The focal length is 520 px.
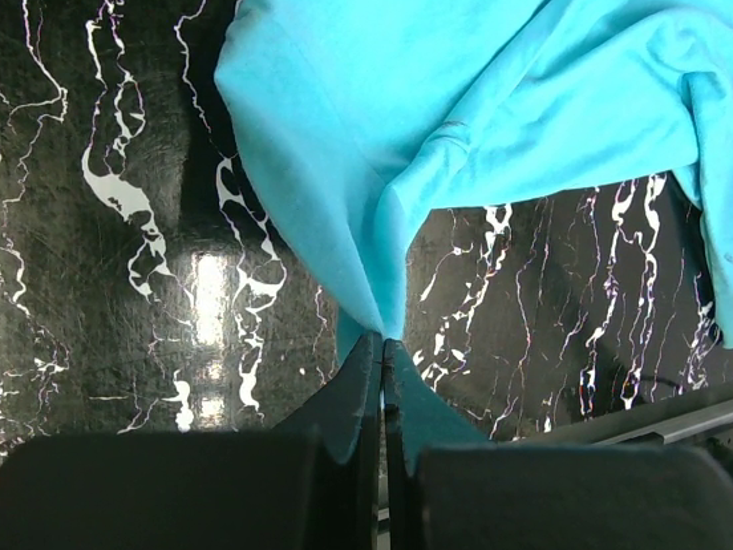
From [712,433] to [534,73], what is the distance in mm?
450

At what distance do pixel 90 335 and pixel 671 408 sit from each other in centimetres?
51.1

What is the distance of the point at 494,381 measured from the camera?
14.42 inches

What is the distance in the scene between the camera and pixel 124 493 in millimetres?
32

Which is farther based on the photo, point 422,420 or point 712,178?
point 712,178

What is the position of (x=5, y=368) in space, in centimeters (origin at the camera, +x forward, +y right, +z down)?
(22.3, -15.2, 4.0)

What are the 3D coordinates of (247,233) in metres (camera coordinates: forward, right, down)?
(0.259, -0.058, -0.021)

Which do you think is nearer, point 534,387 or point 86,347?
point 86,347

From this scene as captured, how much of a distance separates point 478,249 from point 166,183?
0.190 metres

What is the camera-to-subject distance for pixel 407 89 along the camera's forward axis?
27.6cm

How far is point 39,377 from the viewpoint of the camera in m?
0.229

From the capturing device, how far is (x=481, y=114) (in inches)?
11.29

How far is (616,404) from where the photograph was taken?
1.468 feet

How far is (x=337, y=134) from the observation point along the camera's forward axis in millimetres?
255

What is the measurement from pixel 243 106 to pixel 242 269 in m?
0.082

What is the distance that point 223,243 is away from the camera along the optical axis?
25.5cm

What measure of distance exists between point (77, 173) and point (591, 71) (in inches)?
12.07

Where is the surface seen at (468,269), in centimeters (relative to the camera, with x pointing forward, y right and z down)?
(33.1, 6.6, -0.4)

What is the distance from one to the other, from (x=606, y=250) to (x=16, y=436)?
388mm

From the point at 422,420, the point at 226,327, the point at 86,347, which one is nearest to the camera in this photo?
the point at 422,420

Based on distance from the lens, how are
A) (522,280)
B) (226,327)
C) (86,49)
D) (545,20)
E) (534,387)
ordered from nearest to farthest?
(86,49) < (226,327) < (545,20) < (522,280) < (534,387)

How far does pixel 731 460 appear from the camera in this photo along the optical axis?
0.487 meters

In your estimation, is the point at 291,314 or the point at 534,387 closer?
the point at 291,314
